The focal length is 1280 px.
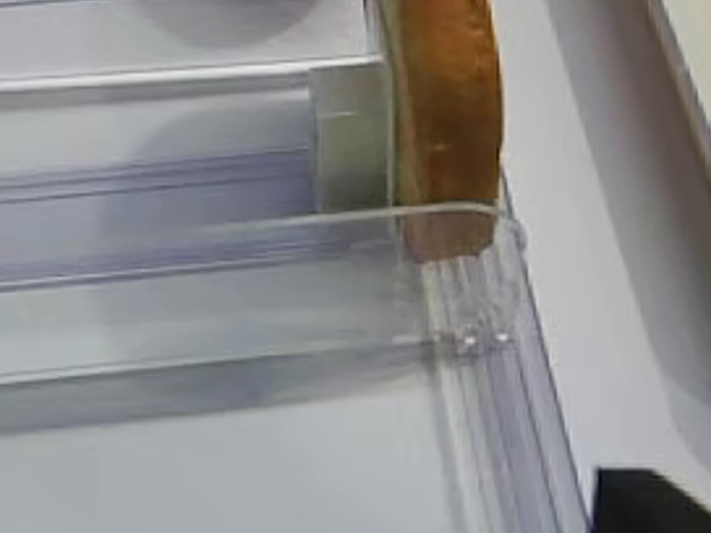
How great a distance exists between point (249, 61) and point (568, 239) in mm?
107

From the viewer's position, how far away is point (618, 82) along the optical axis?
1.204ft

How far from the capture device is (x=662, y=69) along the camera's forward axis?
0.368 metres

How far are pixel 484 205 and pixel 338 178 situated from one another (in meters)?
0.049

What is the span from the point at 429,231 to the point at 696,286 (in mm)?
83

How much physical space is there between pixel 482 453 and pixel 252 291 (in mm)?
71

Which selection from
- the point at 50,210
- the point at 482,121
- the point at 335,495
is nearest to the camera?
the point at 482,121

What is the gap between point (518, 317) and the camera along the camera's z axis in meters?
0.317

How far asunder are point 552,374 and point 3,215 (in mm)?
150

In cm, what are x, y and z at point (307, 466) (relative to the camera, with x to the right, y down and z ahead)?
(-1.1, 4.6, 29.5)

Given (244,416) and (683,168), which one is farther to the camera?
(683,168)

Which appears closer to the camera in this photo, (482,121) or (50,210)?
(482,121)

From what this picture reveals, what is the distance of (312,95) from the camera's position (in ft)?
0.950

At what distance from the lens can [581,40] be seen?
37.7cm

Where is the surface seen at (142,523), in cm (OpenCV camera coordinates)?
(-4.8, 5.8, 28.6)

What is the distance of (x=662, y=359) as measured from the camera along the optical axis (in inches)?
12.37

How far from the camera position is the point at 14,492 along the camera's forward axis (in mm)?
290

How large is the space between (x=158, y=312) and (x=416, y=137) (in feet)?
0.306

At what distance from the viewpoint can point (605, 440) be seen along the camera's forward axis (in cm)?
30.0

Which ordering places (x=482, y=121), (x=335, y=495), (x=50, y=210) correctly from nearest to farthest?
(x=482, y=121)
(x=335, y=495)
(x=50, y=210)

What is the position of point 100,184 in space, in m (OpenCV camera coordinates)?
(-0.069, -0.022, 0.345)

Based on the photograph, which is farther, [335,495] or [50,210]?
[50,210]

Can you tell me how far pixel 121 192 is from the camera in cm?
34.3
